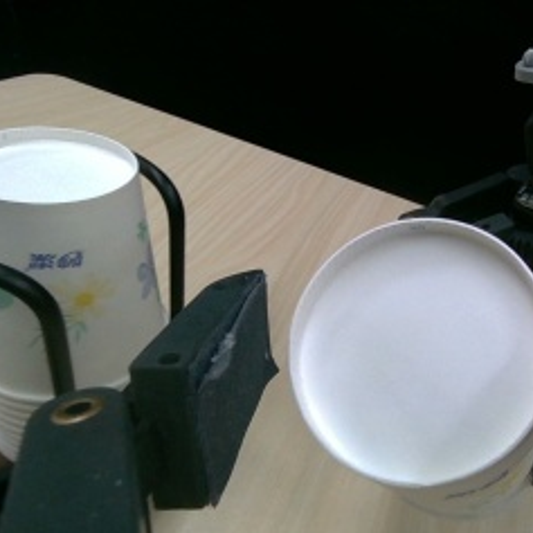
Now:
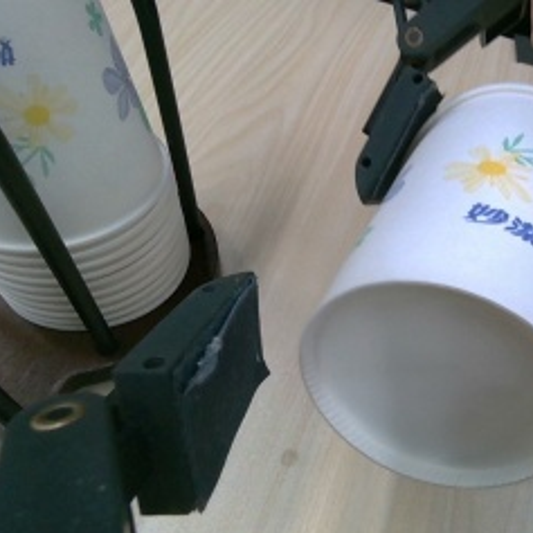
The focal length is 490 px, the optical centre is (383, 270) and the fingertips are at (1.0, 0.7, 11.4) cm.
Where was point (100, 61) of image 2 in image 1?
[138, 259]
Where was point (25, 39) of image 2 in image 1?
[93, 249]
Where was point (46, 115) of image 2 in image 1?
[90, 299]
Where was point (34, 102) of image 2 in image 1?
[85, 291]
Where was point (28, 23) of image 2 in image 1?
[98, 239]
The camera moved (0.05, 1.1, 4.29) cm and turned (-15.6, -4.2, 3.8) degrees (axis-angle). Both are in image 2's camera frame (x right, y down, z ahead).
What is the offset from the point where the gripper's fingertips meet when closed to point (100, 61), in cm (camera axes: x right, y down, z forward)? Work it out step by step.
Same point in image 1: (138, 259)
Lens distortion: small
Without the rotation = (138, 259) rotated by (15.6, 4.2, -3.8) degrees = (168, 140)
Shift in y = 140 - 61 = 79 px
Pixels from centre = 140 - 270 = -130 px
Depth = (focal length * move down - pixels from centre * move ahead) / shift = (490 * 1.1 - (-130) * 4.29) / 79 = (539 - (-557.7)) / 79 = 1096.7 / 79 = 13.9 cm
Right of the camera = (x - centre x) * depth / focal length = (100 - 383) * 13.9 / 490 = -8.0 cm
Down from the camera = (y - centre y) * depth / focal length = (61 - 270) * 13.9 / 490 = -5.9 cm
Offset = (right, down, depth) - fingertips = (-8.0, -5.9, 13.9) - (1.0, 0.7, 11.4) = (-9.0, -6.6, 2.5) cm
Between the fingers? no
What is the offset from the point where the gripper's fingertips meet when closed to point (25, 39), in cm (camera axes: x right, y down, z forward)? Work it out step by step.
Same point in image 1: (93, 249)
Lens distortion: small
Without the rotation = (93, 249) rotated by (15.6, 4.2, -3.8) degrees = (123, 133)
Shift in x = 123 - 25 = 98 px
Pixels from centre = 123 - 383 = -260 px
Depth = (focal length * move right - pixels from centre * move ahead) / shift = (490 * 0.05 - (-260) * 4.29) / 98 = (24.5 - (-1115.4)) / 98 = 1139.9 / 98 = 11.6 cm
Right of the camera = (x - centre x) * depth / focal length = (25 - 383) * 11.6 / 490 = -8.5 cm
Down from the camera = (y - centre y) * depth / focal length = (39 - 270) * 11.6 / 490 = -5.5 cm
Offset = (right, down, depth) - fingertips = (-8.5, -5.5, 11.6) - (1.0, 0.7, 11.4) = (-9.5, -6.2, 0.2) cm
Between the fingers? no
